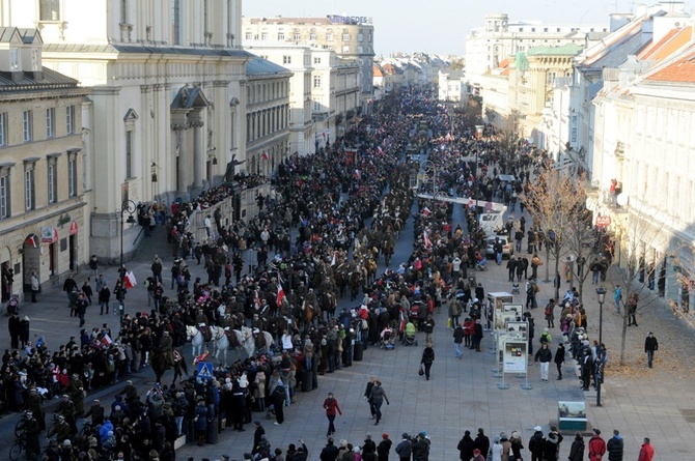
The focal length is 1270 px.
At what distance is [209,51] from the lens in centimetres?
7069

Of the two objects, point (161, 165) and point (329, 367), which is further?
point (161, 165)

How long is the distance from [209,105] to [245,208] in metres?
6.19

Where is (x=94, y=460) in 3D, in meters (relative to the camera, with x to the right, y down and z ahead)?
(-4.77, 4.35, 24.03)

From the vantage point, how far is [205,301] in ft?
131

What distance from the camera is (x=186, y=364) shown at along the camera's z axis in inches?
1431

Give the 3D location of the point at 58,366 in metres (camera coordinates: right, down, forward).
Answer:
(-7.27, 3.42, 32.06)

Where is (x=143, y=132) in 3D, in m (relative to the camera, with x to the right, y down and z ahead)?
(-9.56, -4.62, 59.72)

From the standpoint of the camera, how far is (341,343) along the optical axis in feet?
119

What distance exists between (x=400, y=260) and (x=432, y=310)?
51.2ft

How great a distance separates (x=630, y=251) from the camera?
5156 centimetres

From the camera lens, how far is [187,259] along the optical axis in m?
54.7

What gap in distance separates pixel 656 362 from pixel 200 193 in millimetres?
35500

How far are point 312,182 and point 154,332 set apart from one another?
145ft

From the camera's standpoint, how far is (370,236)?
56.7 m

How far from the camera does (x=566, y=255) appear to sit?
56.7 m

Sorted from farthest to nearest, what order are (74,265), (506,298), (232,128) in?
(232,128)
(74,265)
(506,298)

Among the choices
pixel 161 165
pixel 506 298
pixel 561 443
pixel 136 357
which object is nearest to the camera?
pixel 561 443

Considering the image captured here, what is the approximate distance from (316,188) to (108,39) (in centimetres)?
2443

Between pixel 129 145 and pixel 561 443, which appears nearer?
pixel 561 443

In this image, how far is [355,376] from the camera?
35.5m

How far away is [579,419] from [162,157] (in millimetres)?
37195

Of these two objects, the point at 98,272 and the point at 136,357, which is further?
the point at 98,272
